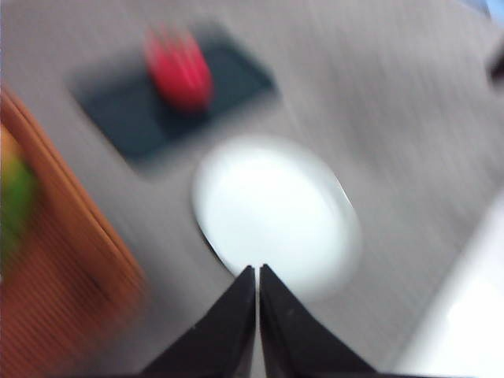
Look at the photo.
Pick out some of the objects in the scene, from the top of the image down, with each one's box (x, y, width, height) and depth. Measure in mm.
- red strawberry: [146, 30, 67, 83]; 501 mm
- black tray: [72, 35, 202, 126]; 521 mm
- brown wooden tray: [0, 88, 143, 290]; 354 mm
- green and yellow object: [0, 126, 36, 149]; 371 mm
- white plate: [193, 136, 167, 163]; 447 mm

